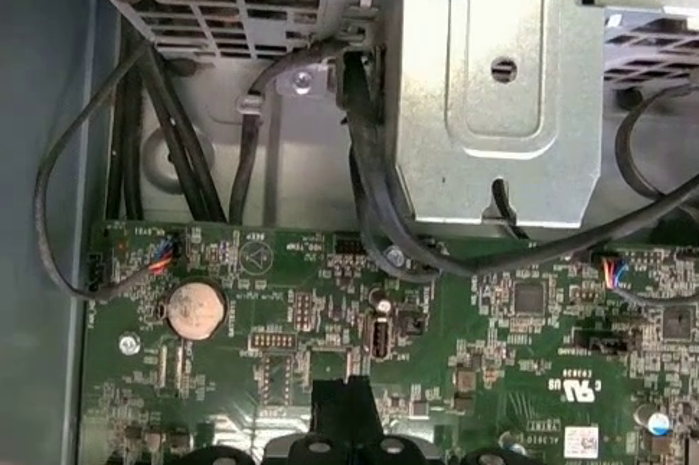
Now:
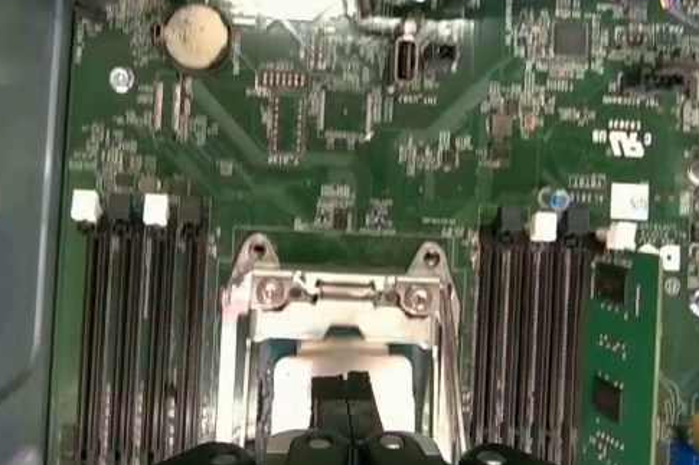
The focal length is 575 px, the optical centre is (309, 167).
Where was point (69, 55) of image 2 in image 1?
[83, 321]
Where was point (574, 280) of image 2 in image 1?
out of view
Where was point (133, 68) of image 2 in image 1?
[139, 333]
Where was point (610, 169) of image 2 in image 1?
[564, 413]
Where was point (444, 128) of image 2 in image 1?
[415, 382]
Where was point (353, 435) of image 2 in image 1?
on the gripper
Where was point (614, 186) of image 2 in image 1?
[567, 429]
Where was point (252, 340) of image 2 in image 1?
out of view
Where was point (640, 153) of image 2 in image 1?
[591, 398]
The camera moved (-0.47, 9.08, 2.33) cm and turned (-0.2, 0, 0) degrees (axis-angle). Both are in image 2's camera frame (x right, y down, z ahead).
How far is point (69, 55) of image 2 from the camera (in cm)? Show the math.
Same point in image 1: (83, 321)
Lens distortion: small
Corrected for the turn = (83, 321) rotated by (0.2, 0, 0) degrees = (83, 319)
Disparity in y = 319 − 55 = 264 px
Pixels from centre = 319 − 167 = 152 px
Depth = (focal length × move down − pixels from centre × move ahead) / disparity = (575 × 9.08 − 152 × 2.33) / 264 = (5221 − 354.16) / 264 = 4866.84 / 264 = 18.4 cm
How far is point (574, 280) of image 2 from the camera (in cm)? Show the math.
Same point in image 1: out of view, so can't triangulate
Depth ≈ 18.1 cm
